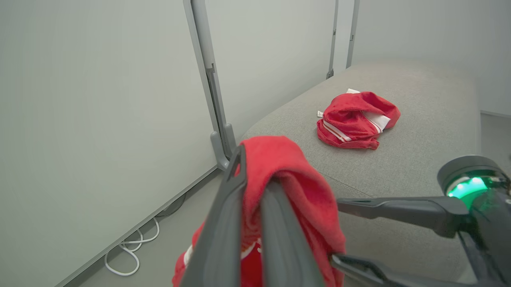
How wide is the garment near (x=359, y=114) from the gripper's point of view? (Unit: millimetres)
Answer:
roughly 123 millimetres
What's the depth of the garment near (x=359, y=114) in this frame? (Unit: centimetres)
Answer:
Around 43.3 centimetres.
